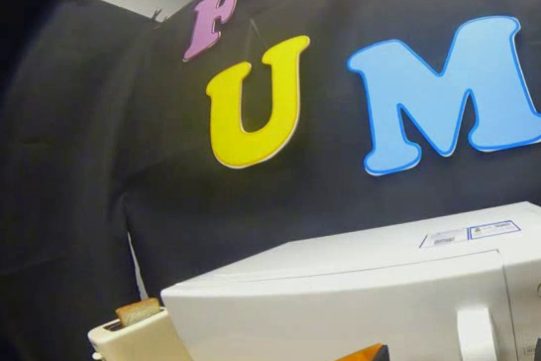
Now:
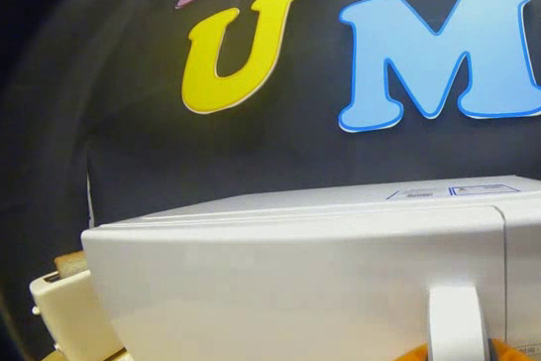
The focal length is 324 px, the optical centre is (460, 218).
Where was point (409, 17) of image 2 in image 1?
[412, 60]
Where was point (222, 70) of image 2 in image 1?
[248, 126]
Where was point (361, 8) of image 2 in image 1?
[366, 55]
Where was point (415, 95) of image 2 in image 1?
[430, 136]
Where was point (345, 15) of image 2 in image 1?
[352, 63]
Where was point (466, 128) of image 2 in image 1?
[479, 160]
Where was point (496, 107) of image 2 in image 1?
[504, 139]
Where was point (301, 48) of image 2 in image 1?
[318, 98]
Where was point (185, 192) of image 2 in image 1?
[231, 238]
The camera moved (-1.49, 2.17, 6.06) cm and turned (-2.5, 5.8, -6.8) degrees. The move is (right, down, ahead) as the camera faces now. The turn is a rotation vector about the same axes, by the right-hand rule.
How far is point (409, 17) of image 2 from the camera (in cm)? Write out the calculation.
In image 1: (412, 60)
Lens distortion: too large to triangulate
Estimated depth ≈ 43.8 cm
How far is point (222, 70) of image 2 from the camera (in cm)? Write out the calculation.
In image 1: (248, 126)
Lens distortion: too large to triangulate
Estimated depth ≈ 44.0 cm
